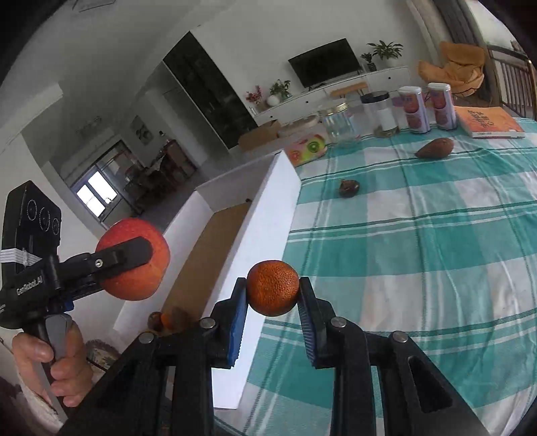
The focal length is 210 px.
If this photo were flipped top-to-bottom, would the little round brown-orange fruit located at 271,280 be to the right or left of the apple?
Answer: right
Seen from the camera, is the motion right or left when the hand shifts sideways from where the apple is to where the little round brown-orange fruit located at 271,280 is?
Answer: right
